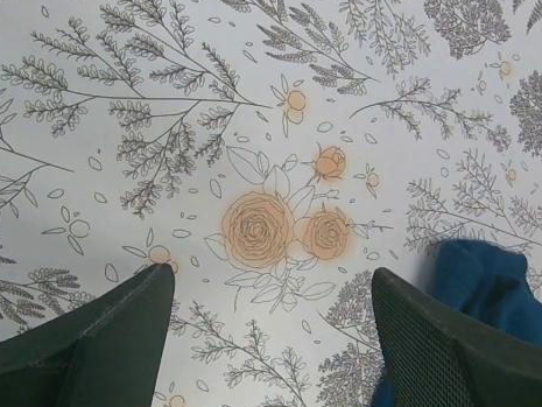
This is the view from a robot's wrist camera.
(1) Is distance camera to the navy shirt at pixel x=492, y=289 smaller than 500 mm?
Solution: Yes
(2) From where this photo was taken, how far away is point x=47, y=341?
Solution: About 83 mm
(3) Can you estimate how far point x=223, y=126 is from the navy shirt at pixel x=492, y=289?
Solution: About 198 mm
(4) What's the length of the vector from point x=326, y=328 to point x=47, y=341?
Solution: About 187 mm
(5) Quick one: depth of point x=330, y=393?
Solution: About 250 mm
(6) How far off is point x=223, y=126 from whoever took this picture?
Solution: About 228 mm
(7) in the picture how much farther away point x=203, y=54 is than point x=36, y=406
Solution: About 158 mm
